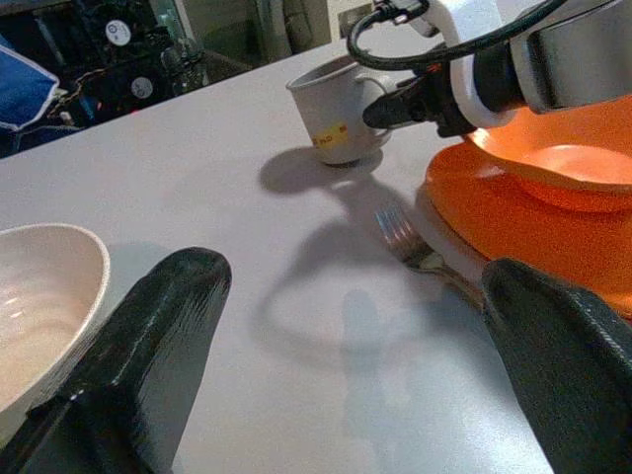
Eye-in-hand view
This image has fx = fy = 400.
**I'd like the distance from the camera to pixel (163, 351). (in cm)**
6.5 centimeters.

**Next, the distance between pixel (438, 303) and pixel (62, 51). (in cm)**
91.6 centimeters.

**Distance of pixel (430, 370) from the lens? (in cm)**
20.5 centimeters.

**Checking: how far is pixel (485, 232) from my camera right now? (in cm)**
26.5 centimeters.

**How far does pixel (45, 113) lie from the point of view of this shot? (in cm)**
63.5 centimeters.

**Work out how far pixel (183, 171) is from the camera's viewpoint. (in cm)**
41.1 centimeters.

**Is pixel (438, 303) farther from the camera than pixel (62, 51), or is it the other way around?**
Pixel (62, 51).

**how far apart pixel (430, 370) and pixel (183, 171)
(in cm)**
31.6 centimeters.

